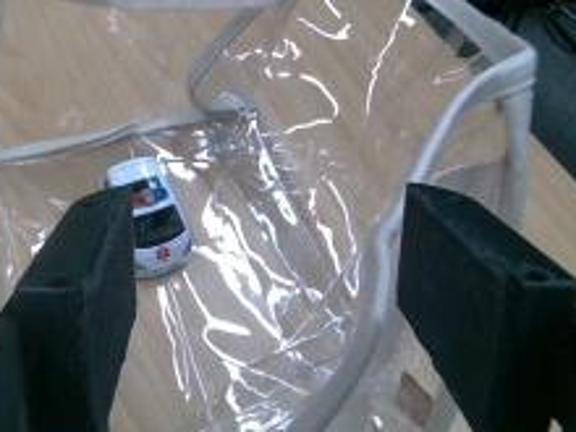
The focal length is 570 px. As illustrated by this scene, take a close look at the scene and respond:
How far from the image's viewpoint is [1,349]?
0.198 ft

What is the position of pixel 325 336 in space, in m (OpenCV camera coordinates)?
(0.020, 0.066, 0.322)

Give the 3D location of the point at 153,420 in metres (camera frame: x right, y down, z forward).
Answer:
(-0.066, 0.100, 0.276)

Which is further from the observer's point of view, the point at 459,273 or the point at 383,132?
the point at 383,132

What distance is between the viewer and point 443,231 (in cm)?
8.8

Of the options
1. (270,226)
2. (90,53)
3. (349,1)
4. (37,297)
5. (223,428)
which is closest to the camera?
(37,297)

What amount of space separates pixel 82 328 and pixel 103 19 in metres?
0.39

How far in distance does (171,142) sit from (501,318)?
0.31 metres

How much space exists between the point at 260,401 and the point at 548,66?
155.6 cm

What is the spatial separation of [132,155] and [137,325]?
111 mm

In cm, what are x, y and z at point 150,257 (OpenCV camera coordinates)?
(-7.4, 2.2, 29.9)

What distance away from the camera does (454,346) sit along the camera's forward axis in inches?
3.36

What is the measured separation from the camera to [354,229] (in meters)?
0.37

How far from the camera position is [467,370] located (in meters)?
0.08

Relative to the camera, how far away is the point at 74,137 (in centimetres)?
34.0

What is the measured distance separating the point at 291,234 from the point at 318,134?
3.39 inches

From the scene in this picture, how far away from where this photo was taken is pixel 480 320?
7.9cm

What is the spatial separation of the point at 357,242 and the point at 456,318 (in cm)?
27.7

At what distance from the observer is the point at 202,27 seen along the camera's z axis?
428 mm

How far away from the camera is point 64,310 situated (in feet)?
0.22

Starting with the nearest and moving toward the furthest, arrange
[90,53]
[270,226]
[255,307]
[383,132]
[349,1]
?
[255,307]
[270,226]
[90,53]
[383,132]
[349,1]

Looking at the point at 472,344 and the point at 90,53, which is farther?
the point at 90,53

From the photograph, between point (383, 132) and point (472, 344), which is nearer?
point (472, 344)
